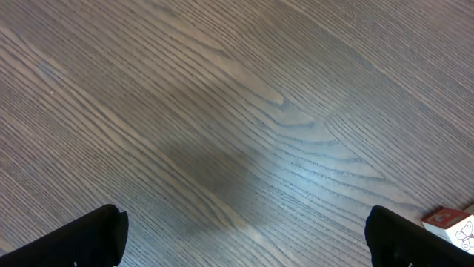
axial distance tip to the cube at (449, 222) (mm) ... 95
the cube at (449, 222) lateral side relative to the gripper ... right
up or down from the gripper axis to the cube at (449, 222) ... down
